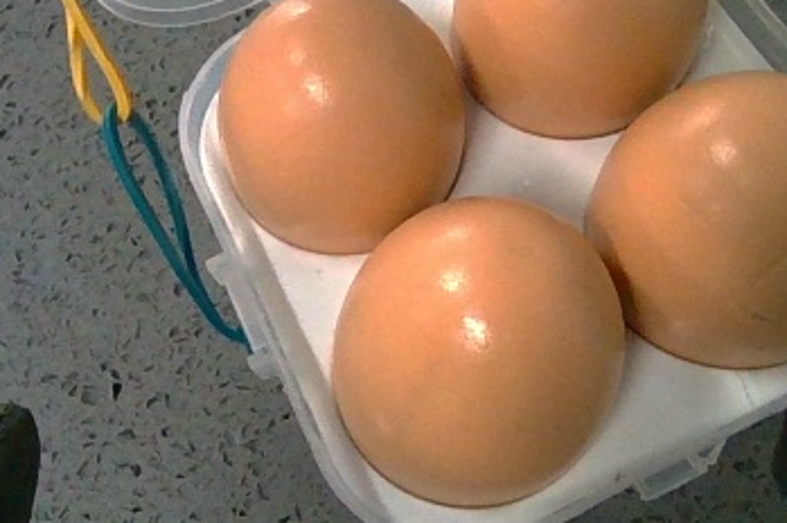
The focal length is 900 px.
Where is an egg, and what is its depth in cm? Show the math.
Position in the image: (479, 348)
Edges: (480, 199), (480, 506)
Size in the image = 506 - 199 = 307 px
Physical size: about 4.4 cm
Depth = focal length * physical size / size in the image = 900 * 4.4 / 307 = 12.9 cm
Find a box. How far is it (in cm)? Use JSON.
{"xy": [684, 422], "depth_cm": 13.4}
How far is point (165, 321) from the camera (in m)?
0.189
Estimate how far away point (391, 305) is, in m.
0.125
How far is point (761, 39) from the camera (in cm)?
15.4
